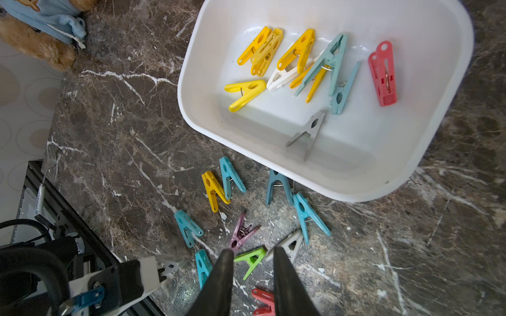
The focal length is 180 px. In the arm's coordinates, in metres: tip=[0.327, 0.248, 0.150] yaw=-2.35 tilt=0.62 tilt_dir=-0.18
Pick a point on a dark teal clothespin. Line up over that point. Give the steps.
Dark teal clothespin: at (306, 212)
Spot straight below the gripper: (292, 206)
Offset right in the picture ≈ 0.017 m
Offset up in the picture ≈ -0.004 m
Picture right, in the arm's axes = (cos(yaw), sin(yaw)) = (cos(-2.35), sin(-2.35)) = (-0.703, -0.711)
Picture up, in the arm's axes = (-sin(yaw), cos(yaw)) = (0.711, -0.703)
Move = offset right * picture right + offset up * picture up = 0.017 * (-0.703, -0.711) + (-0.004) * (0.711, -0.703) = (-0.015, -0.009) m
New position = tip + move = (0.327, 0.248) + (-0.015, -0.009) = (0.312, 0.239) m
Length of the move = sqrt((-0.015)^2 + (-0.009)^2) = 0.017 m
Lined up before the move (within 0.02 m)? 0.017 < 0.02, so yes
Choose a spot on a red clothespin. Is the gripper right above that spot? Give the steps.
Red clothespin: at (382, 57)
Spot straight below the gripper: (292, 206)
Offset right in the picture ≈ 0.088 m
Offset up in the picture ≈ 0.143 m
Picture right, in the arm's axes = (cos(yaw), sin(yaw)) = (cos(-2.35), sin(-2.35)) = (-0.703, -0.711)
Picture up, in the arm's axes = (-sin(yaw), cos(yaw)) = (0.711, -0.703)
Move = offset right * picture right + offset up * picture up = 0.088 * (-0.703, -0.711) + 0.143 * (0.711, -0.703) = (0.040, -0.163) m
New position = tip + move = (0.327, 0.248) + (0.040, -0.163) = (0.367, 0.085) m
Length of the move = sqrt(0.040^2 + (-0.163)^2) = 0.168 m
Lined up (within 0.02 m)? 0.168 >= 0.02, so no
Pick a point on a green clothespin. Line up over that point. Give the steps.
Green clothespin: at (253, 256)
Spot straight below the gripper: (292, 206)
Offset right in the picture ≈ -0.054 m
Offset up in the picture ≈ -0.070 m
Picture right, in the arm's axes = (cos(yaw), sin(yaw)) = (cos(-2.35), sin(-2.35)) = (-0.703, -0.711)
Picture up, in the arm's axes = (-sin(yaw), cos(yaw)) = (0.711, -0.703)
Move = offset right * picture right + offset up * picture up = -0.054 * (-0.703, -0.711) + (-0.070) * (0.711, -0.703) = (-0.012, 0.088) m
New position = tip + move = (0.327, 0.248) + (-0.012, 0.088) = (0.315, 0.336) m
Length of the move = sqrt((-0.012)^2 + 0.088^2) = 0.089 m
Lined up before the move (within 0.02 m)? 0.089 >= 0.02, so no
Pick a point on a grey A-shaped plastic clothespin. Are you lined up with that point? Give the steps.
Grey A-shaped plastic clothespin: at (310, 131)
Spot straight below the gripper: (292, 206)
Offset right in the picture ≈ 0.021 m
Offset up in the picture ≈ 0.084 m
Picture right, in the arm's axes = (cos(yaw), sin(yaw)) = (cos(-2.35), sin(-2.35)) = (-0.703, -0.711)
Picture up, in the arm's axes = (-sin(yaw), cos(yaw)) = (0.711, -0.703)
Move = offset right * picture right + offset up * picture up = 0.021 * (-0.703, -0.711) + 0.084 * (0.711, -0.703) = (0.045, -0.074) m
New position = tip + move = (0.327, 0.248) + (0.045, -0.074) = (0.372, 0.174) m
Length of the move = sqrt(0.045^2 + (-0.074)^2) = 0.087 m
Lined up (within 0.02 m)? 0.087 >= 0.02, so no
